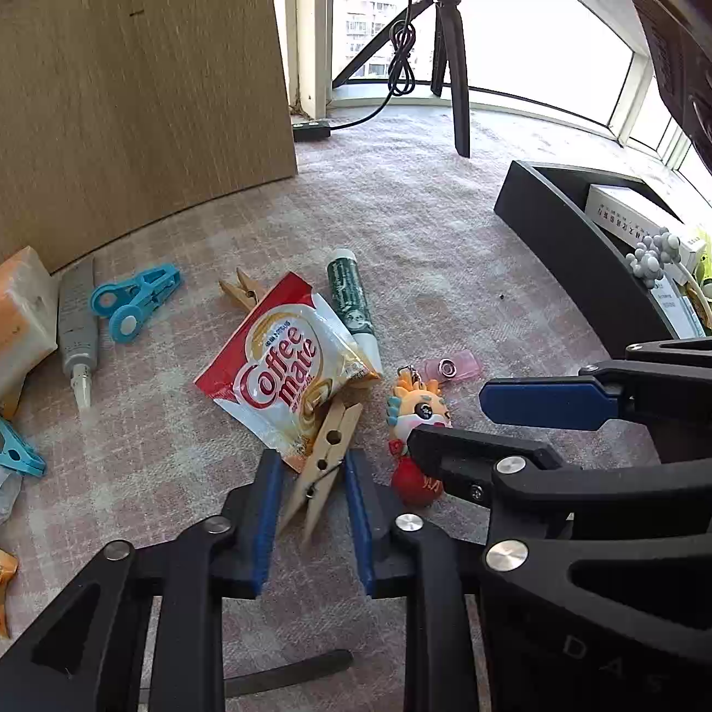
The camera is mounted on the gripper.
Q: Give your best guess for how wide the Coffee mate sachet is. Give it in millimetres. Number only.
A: 56
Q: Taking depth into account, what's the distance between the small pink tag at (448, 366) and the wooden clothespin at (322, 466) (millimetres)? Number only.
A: 74
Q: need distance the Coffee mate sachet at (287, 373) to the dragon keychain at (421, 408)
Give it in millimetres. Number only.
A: 52
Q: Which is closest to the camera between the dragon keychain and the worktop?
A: dragon keychain
